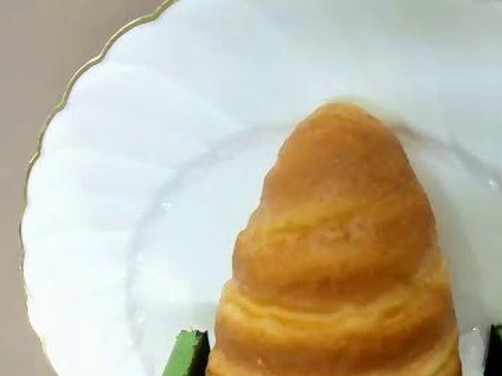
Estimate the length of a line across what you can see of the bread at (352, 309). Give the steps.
True size ≈ 5.7 cm
Edges: (224, 289), (456, 326)
Size in the image = sqrt((456 - 224)^2 + (326 - 289)^2) = 235 px
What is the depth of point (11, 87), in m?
0.15
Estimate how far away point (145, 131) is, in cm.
12.7
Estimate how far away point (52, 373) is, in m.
0.19
